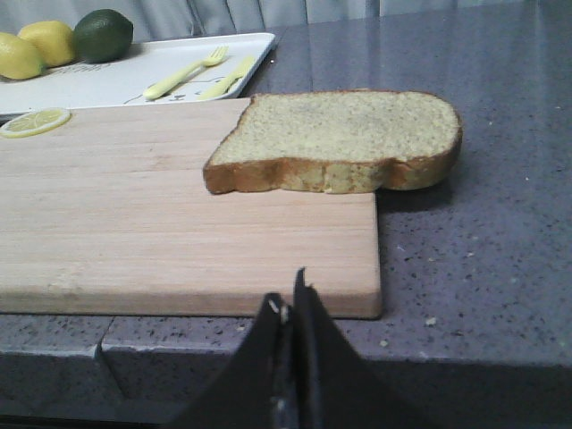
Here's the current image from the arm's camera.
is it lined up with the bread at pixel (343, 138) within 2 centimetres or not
no

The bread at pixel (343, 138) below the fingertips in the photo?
no

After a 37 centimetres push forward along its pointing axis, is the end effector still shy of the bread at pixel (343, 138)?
no

